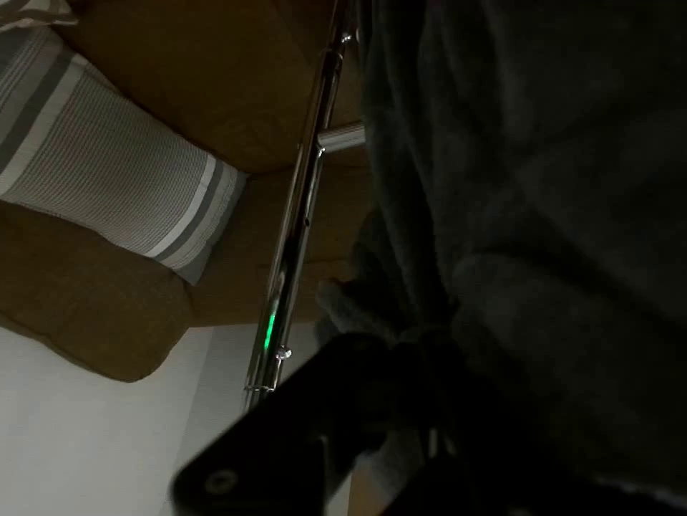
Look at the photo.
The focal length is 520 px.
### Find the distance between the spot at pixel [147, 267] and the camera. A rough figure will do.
Looking through the camera, the spot at pixel [147, 267] is about 50 in away.

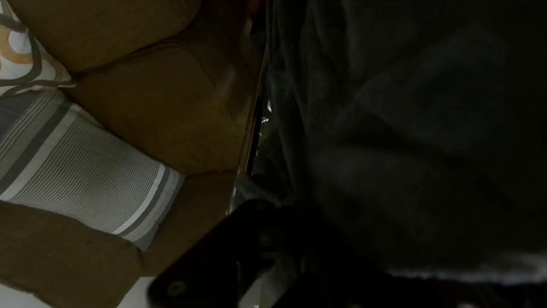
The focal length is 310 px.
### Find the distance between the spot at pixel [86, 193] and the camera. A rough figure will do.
Looking through the camera, the spot at pixel [86, 193] is about 36 in away.

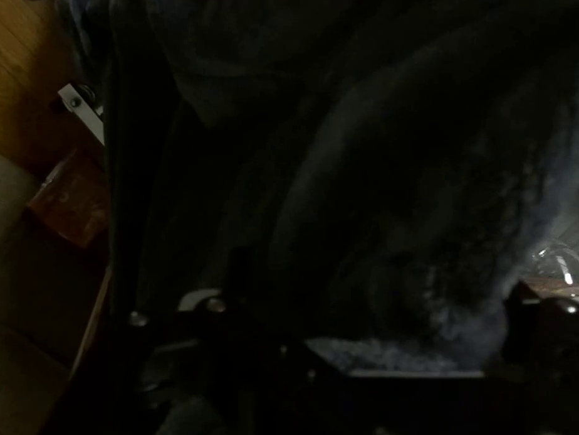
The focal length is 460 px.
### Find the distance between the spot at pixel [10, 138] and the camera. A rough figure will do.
Looking through the camera, the spot at pixel [10, 138] is about 32 in away.

